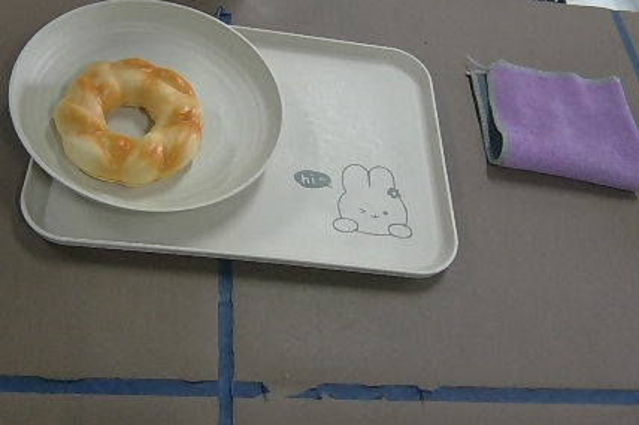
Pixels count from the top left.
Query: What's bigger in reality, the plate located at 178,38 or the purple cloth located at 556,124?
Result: The plate
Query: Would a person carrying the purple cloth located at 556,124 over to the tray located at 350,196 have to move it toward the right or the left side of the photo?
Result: Left
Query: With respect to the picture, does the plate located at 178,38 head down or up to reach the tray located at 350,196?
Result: Down
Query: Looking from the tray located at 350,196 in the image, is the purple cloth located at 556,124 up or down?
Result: Up
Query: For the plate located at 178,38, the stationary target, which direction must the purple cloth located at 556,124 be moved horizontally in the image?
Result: Left
